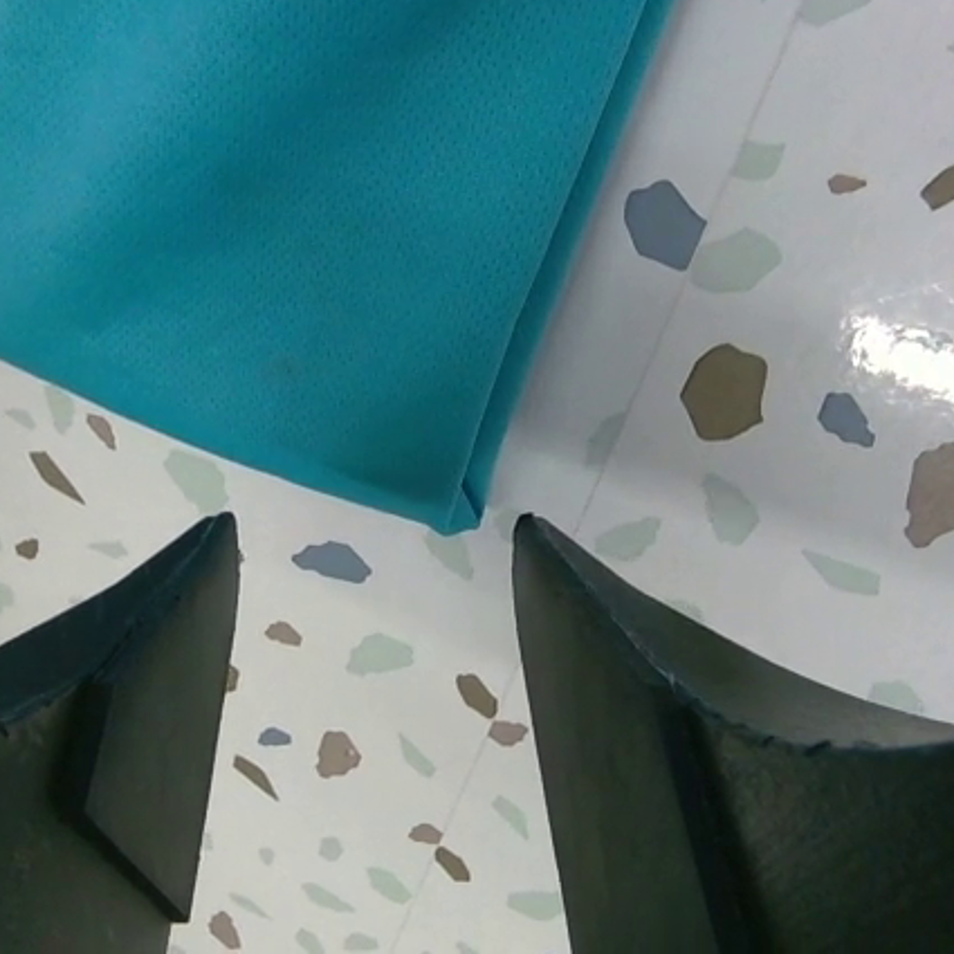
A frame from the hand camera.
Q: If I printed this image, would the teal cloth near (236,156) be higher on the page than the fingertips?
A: Yes.
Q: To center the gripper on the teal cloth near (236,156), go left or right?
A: Confirmed: left.
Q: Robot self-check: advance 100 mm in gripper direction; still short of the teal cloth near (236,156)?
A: no
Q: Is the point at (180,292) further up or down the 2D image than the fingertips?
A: The point at (180,292) is further up in the 2D image.
